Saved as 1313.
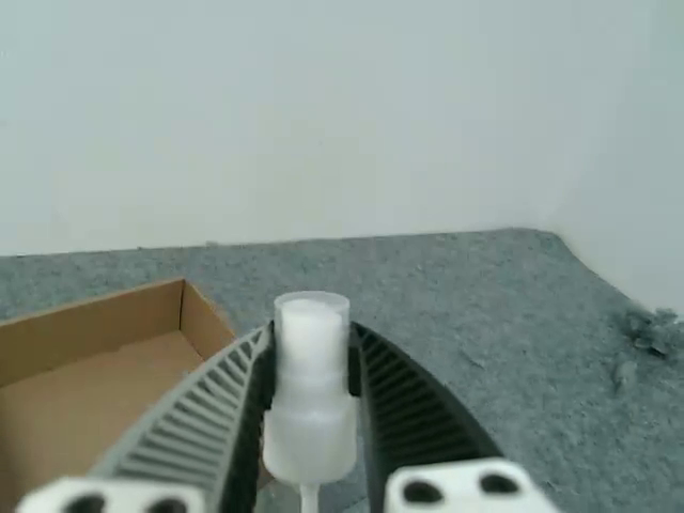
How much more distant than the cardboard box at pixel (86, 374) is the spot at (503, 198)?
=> 39.9 cm.
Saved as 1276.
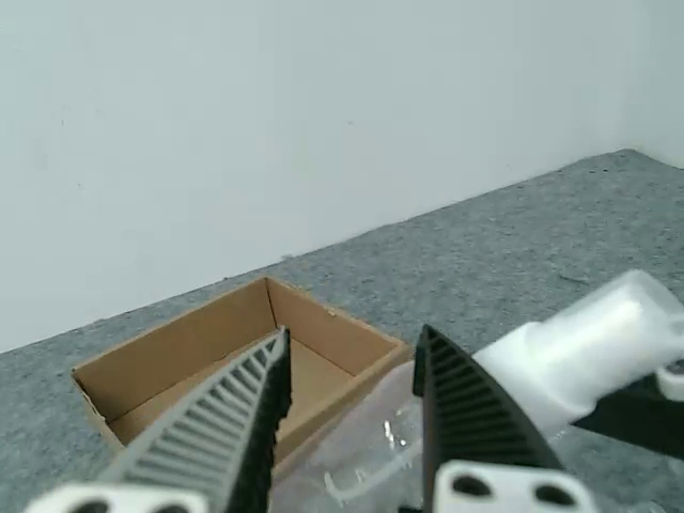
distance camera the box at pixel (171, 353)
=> 43.7 cm.
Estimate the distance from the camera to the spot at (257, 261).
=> 61.2 cm.
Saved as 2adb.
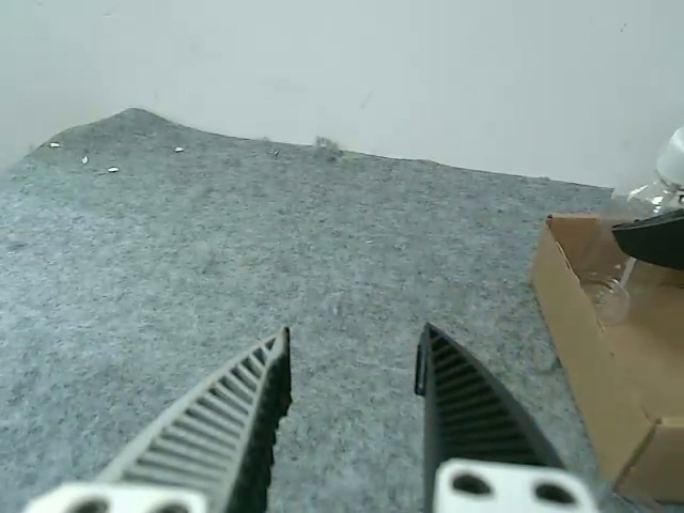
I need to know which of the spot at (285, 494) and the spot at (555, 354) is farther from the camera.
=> The spot at (555, 354).
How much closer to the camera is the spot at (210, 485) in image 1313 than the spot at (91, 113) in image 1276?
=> 39.1 cm.
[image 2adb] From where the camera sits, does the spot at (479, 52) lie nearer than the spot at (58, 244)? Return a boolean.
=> False
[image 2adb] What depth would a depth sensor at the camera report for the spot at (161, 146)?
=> 54.4 cm.
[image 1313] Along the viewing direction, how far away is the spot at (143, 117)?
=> 48.0 cm.
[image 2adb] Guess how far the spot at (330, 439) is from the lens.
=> 24.8 cm.
